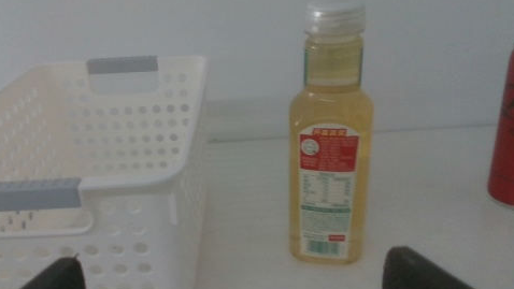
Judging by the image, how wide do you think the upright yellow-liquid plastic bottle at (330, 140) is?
0.056 m

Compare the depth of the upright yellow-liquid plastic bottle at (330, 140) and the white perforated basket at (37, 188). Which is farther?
the upright yellow-liquid plastic bottle

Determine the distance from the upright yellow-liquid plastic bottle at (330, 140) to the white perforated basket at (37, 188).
0.195 m

